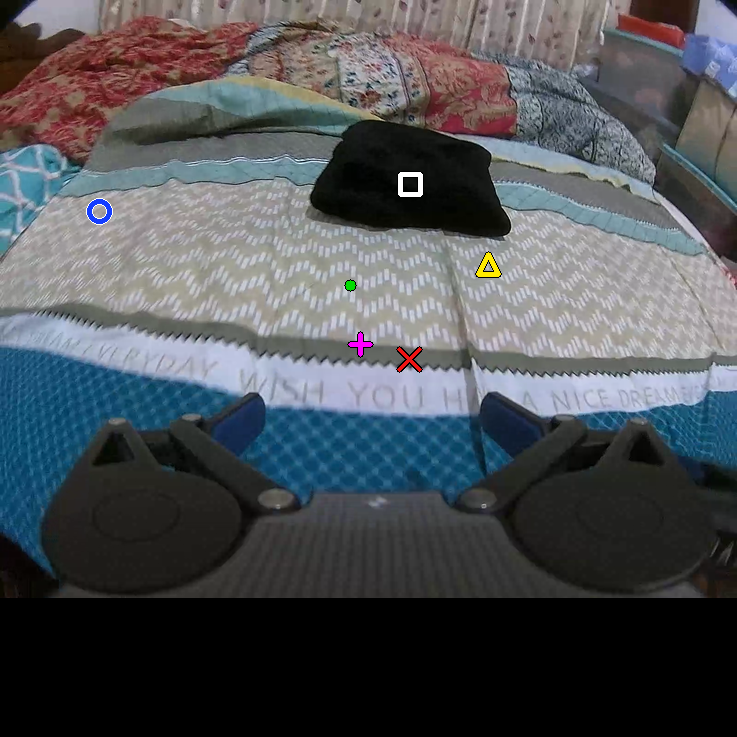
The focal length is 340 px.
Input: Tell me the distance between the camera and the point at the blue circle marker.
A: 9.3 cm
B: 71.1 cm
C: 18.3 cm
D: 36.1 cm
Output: D
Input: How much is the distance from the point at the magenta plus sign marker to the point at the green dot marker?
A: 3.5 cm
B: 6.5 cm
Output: B
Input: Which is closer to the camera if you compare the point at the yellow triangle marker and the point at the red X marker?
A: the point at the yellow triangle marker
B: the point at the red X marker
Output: B
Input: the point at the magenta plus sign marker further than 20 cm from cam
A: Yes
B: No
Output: A
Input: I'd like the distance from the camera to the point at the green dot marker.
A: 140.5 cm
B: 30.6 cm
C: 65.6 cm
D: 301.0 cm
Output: B
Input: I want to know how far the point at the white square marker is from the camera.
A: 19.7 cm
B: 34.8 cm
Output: B
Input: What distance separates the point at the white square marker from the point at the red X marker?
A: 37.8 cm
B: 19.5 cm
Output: B
